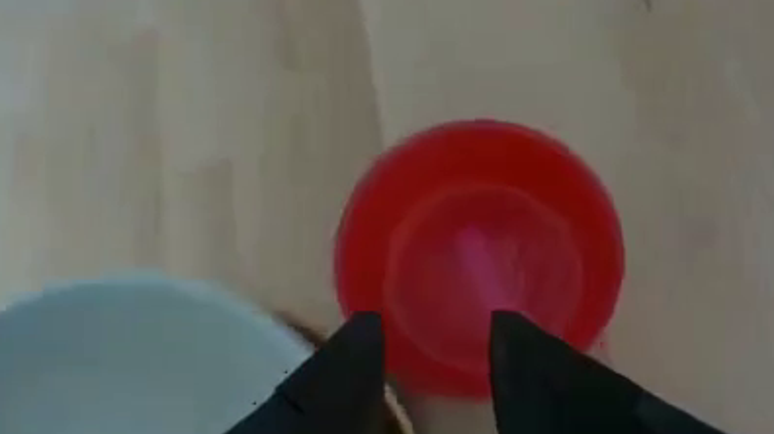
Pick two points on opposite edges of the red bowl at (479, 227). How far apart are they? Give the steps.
True span ≈ 12.4 cm
Opposite edges: (349, 314), (604, 191)
Span in the image = √((604 - 349)² + (314 - 191)²) = 283 px
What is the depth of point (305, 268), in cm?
32.9
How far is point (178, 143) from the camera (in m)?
0.369
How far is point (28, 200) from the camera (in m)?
0.381
